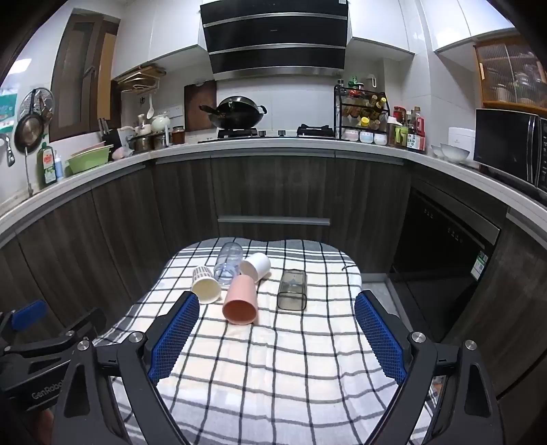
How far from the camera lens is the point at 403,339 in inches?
2.64

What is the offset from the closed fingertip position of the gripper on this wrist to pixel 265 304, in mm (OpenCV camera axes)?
(-29, 129, 354)

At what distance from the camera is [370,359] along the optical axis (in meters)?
0.318

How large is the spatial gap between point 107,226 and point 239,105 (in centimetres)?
88.0

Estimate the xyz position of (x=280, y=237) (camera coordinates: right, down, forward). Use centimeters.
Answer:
(2.0, 1.4, 111.7)

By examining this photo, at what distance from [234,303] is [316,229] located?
2.389 feet

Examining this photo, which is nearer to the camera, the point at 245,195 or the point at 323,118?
the point at 245,195

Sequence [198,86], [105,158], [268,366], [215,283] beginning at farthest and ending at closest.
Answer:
[198,86] > [105,158] > [215,283] > [268,366]

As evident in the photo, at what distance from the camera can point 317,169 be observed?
93.5 cm

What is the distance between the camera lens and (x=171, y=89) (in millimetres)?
1208

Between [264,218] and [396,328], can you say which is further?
[264,218]

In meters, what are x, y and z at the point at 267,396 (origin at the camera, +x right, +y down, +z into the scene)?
(-0.015, 0.269, 0.276)

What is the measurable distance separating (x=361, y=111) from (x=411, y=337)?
143.3cm

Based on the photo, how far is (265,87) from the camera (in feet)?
4.006

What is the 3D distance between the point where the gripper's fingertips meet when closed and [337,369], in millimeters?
304

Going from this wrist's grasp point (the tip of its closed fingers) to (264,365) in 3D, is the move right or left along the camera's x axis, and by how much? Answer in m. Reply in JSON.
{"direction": "left", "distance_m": 0.024}

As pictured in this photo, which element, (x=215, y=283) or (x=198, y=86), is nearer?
(x=215, y=283)

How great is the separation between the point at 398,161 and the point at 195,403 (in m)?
1.139

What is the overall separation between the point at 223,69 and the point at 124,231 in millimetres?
1177

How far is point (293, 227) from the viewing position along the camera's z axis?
1.084m

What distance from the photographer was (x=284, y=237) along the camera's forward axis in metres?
1.115

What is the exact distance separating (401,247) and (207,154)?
3.632ft

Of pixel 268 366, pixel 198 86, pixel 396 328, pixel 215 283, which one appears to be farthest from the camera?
pixel 198 86

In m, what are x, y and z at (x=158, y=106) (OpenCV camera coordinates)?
(-0.961, -1.034, 1.270)

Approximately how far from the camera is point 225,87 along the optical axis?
4.034 feet

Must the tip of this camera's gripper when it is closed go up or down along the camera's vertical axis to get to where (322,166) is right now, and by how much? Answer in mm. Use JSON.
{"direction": "up", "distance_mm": 353}

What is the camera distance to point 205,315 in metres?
0.446
